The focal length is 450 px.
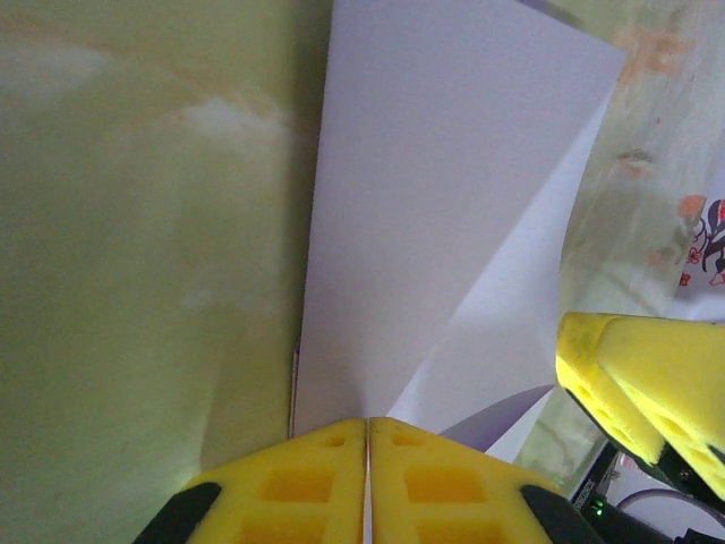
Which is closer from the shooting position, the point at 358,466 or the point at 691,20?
the point at 358,466

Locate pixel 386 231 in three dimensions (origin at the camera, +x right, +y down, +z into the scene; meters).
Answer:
(0.004, -0.007, 0.081)

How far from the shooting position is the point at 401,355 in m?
0.096

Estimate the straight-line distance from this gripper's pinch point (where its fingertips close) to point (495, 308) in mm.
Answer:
49

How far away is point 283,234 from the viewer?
0.217 feet

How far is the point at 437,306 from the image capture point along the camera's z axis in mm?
101

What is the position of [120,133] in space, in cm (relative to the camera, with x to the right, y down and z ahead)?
(-2.5, -1.5, 4.6)

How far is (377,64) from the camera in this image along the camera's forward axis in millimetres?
69

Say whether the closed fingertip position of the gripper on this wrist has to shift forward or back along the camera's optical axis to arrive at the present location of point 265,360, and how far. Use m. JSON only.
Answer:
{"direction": "back", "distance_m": 0.025}

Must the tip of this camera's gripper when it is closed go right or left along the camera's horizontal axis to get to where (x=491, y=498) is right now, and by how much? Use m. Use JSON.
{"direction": "right", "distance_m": 0.017}

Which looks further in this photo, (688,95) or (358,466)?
(688,95)

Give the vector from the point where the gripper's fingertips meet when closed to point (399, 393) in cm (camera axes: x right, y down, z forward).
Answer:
(0.7, -0.2, 0.5)

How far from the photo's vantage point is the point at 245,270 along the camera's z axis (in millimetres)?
63

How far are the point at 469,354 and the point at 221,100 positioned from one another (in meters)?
0.091

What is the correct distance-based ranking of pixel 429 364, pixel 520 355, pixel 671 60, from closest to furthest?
pixel 429 364 < pixel 520 355 < pixel 671 60

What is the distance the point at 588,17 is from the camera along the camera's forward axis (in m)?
0.124

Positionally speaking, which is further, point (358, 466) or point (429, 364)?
point (429, 364)

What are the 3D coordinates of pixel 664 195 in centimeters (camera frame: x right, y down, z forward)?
(19.8, -5.0, 28.9)

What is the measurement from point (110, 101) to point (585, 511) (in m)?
0.438

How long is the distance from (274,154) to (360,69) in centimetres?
1.9

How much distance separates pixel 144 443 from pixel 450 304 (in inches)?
2.74

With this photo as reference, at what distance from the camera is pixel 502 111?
9.8 centimetres

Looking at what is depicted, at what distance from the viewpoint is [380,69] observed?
0.227ft

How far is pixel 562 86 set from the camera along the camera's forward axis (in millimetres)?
115

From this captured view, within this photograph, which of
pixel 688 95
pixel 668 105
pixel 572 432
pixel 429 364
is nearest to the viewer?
pixel 429 364

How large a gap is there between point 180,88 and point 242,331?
0.033 meters

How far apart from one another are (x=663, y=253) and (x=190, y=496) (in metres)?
0.399
